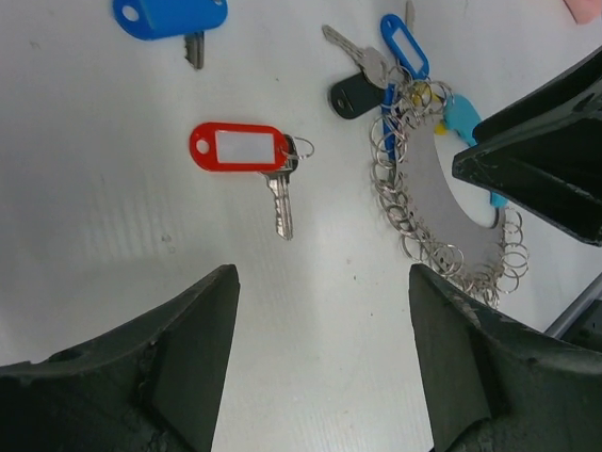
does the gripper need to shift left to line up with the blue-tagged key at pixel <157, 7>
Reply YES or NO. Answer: YES
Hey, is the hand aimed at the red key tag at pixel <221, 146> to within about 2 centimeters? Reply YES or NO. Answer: NO
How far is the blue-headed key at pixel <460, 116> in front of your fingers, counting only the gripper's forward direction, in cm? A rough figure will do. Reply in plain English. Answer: 17 centimeters from the fingertips.
